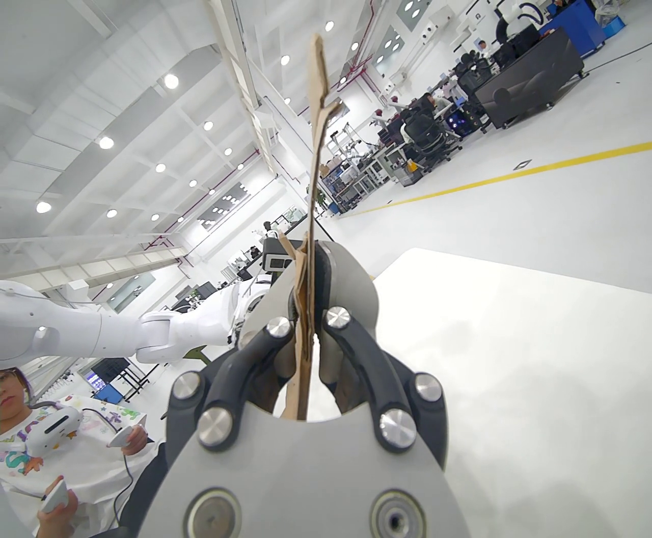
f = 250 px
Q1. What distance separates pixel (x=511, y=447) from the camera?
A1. The camera is 20 cm from pixel (x=511, y=447).

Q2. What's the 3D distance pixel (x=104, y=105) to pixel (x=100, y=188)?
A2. Approximately 150 cm.

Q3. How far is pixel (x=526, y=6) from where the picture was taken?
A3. It's about 179 cm away.

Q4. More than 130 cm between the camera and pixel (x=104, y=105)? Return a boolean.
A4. True

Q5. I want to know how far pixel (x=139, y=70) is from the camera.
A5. It's roughly 308 cm from the lens.

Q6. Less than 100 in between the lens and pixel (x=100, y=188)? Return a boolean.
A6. False

